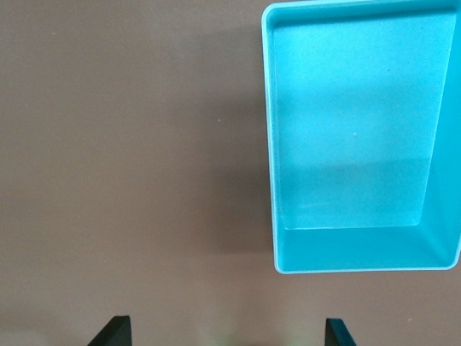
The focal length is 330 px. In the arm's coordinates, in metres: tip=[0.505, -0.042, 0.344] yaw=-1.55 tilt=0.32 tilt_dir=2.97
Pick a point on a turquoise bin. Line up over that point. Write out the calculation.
Turquoise bin: pixel (384, 87)
Spot straight below the gripper: (257, 146)
Offset right in the image ≈ 0.168 m
Offset up in the image ≈ 0.081 m
Image right, in the arm's axes = (cos(yaw), sin(yaw)) = (cos(-1.55), sin(-1.55)) = (0.021, -1.000)
Image up, in the arm's axes = (-sin(yaw), cos(yaw)) = (1.000, 0.021)
Move = offset right × image right + offset up × image up = 0.168 × (0.021, -1.000) + 0.081 × (1.000, 0.021) = (0.085, -0.166) m
Target = tip + move = (0.505, -0.042) + (0.085, -0.166) = (0.590, -0.208) m
Distance to move = √(0.085² + (-0.166)²) = 0.186 m
Lined up to begin with (within 0.02 m)? 0.186 ≥ 0.02, so no
